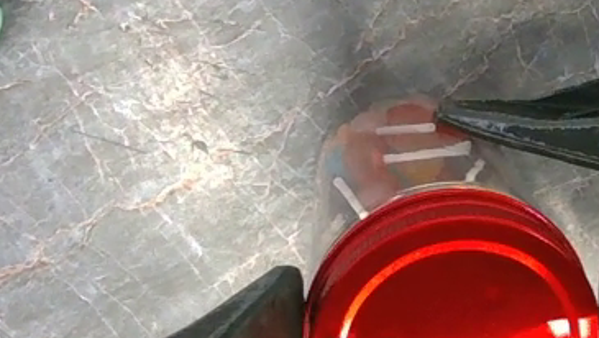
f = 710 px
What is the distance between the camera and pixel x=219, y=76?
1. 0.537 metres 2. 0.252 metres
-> 2
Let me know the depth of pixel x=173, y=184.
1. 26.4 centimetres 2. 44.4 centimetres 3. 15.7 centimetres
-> 1
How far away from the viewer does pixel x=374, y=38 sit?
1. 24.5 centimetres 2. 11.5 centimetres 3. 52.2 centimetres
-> 1
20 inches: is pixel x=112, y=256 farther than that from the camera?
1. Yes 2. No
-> 2
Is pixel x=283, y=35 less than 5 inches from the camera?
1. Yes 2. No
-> 2
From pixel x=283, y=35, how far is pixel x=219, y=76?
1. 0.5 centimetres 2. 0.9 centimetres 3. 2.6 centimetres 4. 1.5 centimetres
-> 3
